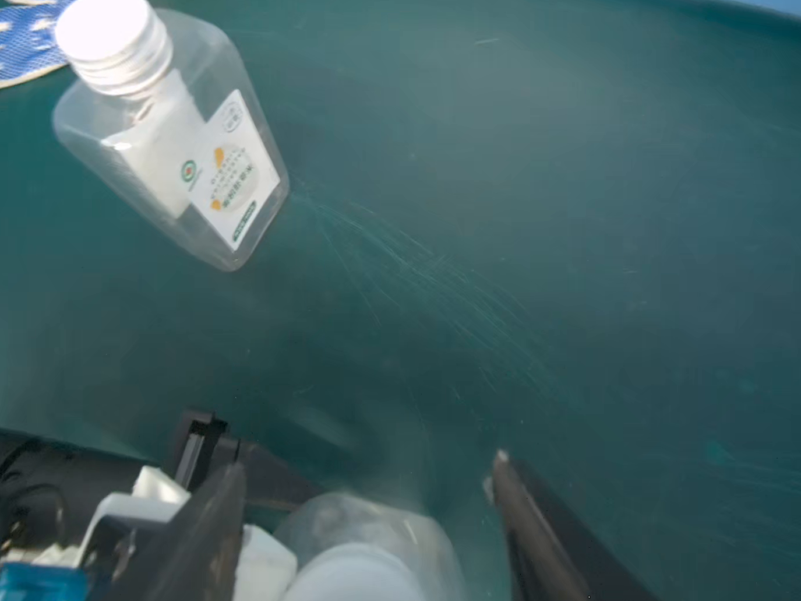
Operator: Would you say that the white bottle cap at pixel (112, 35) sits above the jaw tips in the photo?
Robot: Yes
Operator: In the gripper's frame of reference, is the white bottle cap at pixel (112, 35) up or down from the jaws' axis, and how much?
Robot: Up by 9.5 cm
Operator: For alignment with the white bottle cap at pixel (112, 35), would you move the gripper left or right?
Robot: Left
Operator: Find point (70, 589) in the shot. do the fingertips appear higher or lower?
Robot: Higher
